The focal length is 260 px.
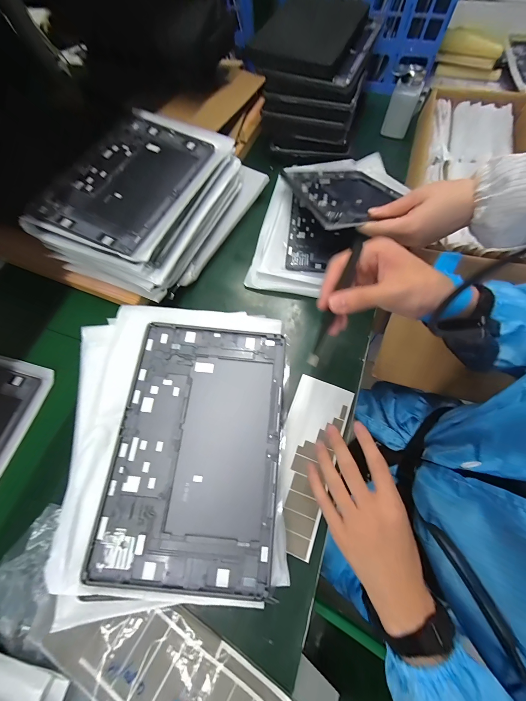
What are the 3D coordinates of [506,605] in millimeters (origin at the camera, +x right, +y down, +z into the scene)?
(203, 212, 219)

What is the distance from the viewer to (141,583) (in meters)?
0.235

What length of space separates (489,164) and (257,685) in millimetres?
603

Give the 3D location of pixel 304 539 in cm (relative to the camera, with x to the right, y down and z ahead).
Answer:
(5.1, 23.2, 32.4)

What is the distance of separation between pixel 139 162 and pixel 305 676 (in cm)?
109.0

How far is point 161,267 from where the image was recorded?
0.379 meters

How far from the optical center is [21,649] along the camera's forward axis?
0.278 meters

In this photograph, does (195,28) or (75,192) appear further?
(195,28)

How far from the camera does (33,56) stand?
2.442ft

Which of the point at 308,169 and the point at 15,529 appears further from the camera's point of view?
the point at 308,169

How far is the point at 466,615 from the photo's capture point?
289mm

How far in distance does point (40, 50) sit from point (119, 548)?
1251 millimetres

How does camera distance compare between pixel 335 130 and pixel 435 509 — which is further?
pixel 335 130

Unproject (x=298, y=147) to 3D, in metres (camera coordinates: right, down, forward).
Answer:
(0.073, -0.420, 0.545)

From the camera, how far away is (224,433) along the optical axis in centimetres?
29.0

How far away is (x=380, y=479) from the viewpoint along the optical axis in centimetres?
25.8

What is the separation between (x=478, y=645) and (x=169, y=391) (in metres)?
0.424

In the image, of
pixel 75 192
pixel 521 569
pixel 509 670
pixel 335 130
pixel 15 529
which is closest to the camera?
pixel 521 569

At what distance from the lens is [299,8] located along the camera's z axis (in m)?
0.512

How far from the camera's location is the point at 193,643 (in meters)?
0.283

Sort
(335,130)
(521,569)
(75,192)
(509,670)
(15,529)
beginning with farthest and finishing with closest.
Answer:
(335,130) > (75,192) > (15,529) > (509,670) > (521,569)

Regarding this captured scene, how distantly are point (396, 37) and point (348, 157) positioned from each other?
0.317 meters

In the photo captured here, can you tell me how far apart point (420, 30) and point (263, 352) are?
30.18 inches
